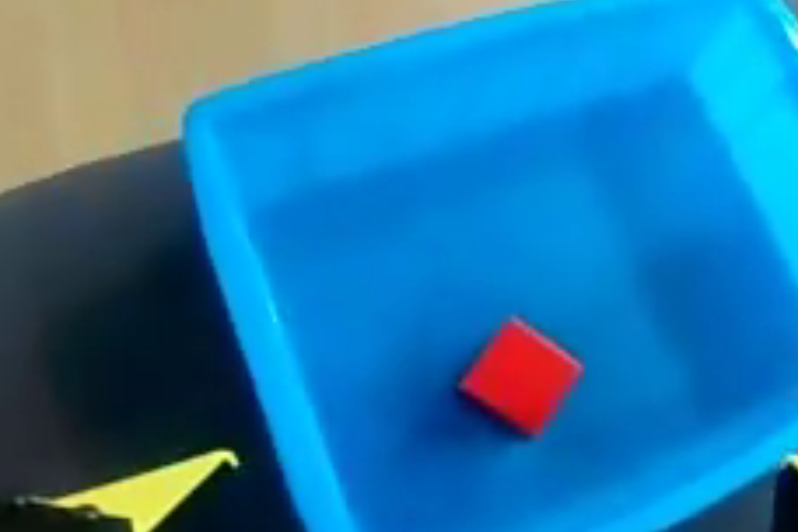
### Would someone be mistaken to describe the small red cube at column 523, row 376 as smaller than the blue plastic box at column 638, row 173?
no

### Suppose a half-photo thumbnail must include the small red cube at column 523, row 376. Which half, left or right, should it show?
right

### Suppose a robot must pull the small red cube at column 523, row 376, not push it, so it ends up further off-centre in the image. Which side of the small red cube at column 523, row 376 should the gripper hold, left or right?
right

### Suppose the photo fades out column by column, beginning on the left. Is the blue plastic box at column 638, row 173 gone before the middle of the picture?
no

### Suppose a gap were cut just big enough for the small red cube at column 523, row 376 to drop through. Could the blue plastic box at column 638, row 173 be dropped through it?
no

